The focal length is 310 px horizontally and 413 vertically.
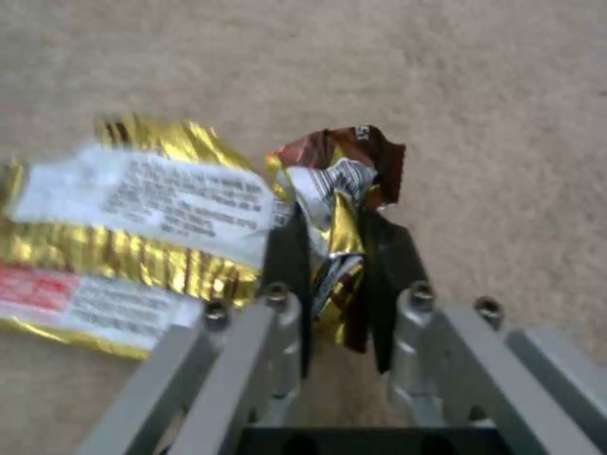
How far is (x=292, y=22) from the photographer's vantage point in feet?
0.65

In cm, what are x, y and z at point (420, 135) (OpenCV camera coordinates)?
(7.0, -4.3, 18.6)

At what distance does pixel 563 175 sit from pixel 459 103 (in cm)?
6.7

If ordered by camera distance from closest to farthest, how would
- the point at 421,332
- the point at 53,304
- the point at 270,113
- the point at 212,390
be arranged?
the point at 212,390 → the point at 421,332 → the point at 53,304 → the point at 270,113

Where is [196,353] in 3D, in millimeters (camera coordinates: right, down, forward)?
(-26, 22, 74)

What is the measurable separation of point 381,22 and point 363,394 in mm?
173

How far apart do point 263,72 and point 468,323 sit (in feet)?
0.52

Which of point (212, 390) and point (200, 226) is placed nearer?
point (212, 390)

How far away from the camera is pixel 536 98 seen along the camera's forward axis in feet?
0.64

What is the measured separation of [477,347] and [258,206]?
93 mm

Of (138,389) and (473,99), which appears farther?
(473,99)

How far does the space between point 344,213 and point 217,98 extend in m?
0.11

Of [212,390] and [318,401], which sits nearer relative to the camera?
[212,390]

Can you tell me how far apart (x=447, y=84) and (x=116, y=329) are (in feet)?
0.68

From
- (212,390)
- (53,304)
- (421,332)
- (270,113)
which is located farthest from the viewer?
(270,113)

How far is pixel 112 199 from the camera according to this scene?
133mm

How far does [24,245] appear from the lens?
124mm

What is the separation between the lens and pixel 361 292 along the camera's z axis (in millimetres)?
110

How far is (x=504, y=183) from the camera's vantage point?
18.0 cm

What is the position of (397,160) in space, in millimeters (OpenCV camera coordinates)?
(38, -21, 126)

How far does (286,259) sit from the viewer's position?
0.326 feet

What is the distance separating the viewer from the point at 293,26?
197 millimetres

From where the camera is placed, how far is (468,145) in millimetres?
186
